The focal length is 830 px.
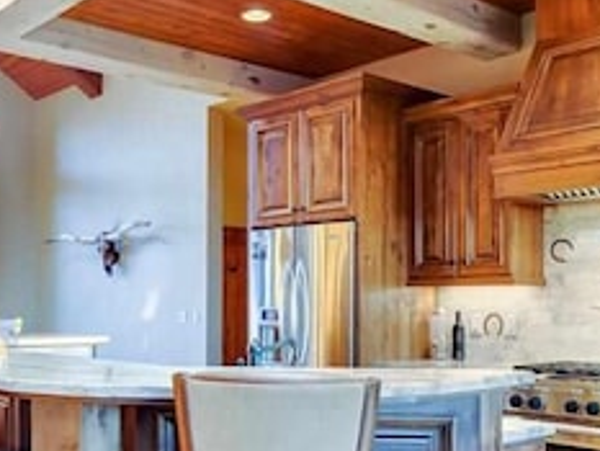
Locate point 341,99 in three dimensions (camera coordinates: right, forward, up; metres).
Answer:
(0.21, 4.79, 0.69)

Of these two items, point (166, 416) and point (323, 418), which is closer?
point (323, 418)

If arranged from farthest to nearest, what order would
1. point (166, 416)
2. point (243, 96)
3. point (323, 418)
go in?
1. point (243, 96)
2. point (166, 416)
3. point (323, 418)

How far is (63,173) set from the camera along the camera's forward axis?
879 centimetres

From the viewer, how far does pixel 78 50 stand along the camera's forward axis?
481 centimetres

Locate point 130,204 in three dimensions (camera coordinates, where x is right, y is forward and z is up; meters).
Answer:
(-1.63, 7.73, 0.18)

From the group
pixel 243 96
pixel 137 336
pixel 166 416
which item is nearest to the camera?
pixel 166 416

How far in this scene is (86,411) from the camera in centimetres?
183

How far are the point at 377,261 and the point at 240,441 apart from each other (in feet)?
10.3

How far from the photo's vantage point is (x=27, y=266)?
8.99m

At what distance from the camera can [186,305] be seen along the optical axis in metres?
6.99

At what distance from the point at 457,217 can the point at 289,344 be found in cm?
117

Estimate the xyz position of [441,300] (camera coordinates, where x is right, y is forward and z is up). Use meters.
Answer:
(0.82, 5.03, -0.46)

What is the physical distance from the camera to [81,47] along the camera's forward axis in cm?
481

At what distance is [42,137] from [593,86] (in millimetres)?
6664

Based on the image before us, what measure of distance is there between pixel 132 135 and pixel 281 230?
326cm

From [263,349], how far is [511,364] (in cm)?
137

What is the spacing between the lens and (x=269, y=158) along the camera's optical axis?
17.0 feet

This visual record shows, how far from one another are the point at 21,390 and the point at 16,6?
2.73 metres

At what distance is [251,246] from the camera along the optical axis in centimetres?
520

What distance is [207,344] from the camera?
22.4ft

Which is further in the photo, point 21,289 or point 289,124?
point 21,289

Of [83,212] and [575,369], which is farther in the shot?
[83,212]
